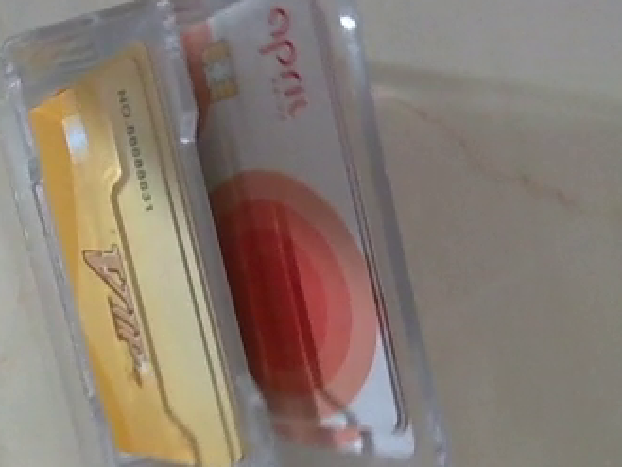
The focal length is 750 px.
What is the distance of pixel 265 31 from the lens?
5.54 inches

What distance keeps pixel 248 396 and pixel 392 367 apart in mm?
28

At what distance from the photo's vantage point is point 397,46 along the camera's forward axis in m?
0.195

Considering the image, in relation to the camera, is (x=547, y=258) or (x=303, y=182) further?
(x=547, y=258)

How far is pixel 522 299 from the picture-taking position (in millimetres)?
201

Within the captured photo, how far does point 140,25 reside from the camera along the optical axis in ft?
0.462

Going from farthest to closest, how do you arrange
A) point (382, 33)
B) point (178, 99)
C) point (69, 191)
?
point (382, 33) > point (69, 191) > point (178, 99)

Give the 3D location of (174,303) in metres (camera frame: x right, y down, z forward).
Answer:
(-0.028, 0.014, 0.149)

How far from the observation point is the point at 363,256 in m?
0.137

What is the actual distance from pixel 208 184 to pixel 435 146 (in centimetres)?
6.9

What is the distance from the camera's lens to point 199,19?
0.146 m

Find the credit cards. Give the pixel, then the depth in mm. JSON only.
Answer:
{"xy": [138, 286], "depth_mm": 156}

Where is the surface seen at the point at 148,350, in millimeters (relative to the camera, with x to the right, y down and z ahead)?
(-35, 25, 158)

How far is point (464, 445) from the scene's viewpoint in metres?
0.201

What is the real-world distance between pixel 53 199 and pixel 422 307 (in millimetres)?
97

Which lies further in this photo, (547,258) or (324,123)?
(547,258)

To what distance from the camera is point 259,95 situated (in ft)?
0.474

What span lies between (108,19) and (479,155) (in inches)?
3.97
